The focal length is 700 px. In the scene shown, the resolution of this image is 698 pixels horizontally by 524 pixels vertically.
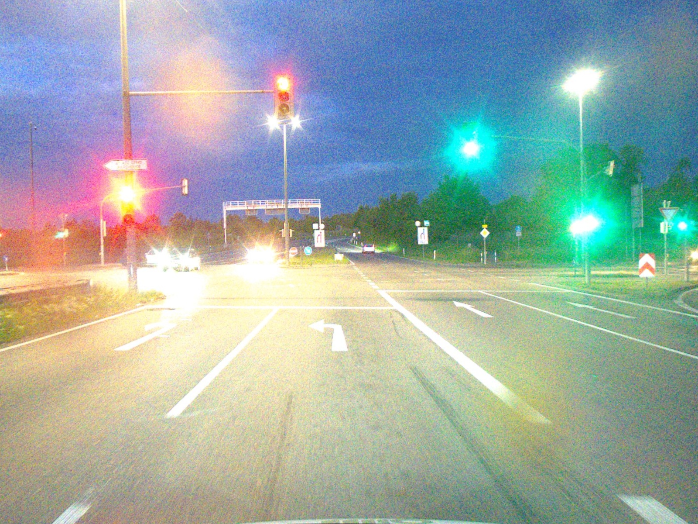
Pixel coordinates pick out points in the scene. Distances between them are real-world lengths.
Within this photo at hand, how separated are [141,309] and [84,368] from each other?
9652mm

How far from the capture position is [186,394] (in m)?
7.83

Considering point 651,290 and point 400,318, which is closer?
point 400,318

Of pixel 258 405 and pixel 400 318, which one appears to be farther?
pixel 400 318

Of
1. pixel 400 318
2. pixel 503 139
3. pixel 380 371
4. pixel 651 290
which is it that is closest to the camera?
pixel 380 371

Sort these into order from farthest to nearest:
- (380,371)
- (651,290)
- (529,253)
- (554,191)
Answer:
(554,191) > (529,253) > (651,290) > (380,371)

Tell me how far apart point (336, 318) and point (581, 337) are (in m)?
5.74

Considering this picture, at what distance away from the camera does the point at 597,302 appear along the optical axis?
21.6 meters

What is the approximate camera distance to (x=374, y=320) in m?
16.1

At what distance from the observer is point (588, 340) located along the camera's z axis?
41.8 feet

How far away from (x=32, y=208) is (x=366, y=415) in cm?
6504

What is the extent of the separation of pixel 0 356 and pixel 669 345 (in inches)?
427

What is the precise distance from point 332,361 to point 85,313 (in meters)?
8.29

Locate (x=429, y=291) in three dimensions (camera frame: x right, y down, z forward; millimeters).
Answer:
(3047, 1069, 26771)

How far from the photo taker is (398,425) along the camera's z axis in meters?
6.45

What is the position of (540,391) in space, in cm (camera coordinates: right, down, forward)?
(218, 140, 805)

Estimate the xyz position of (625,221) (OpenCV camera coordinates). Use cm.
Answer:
(2631, -370, 6728)

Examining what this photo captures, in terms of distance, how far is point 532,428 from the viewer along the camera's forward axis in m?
6.50

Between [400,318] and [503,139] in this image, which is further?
[503,139]

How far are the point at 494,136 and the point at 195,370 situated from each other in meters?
23.3

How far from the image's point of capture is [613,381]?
8784 millimetres

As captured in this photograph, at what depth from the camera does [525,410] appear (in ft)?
23.4

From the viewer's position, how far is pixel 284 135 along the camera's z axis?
56835 mm
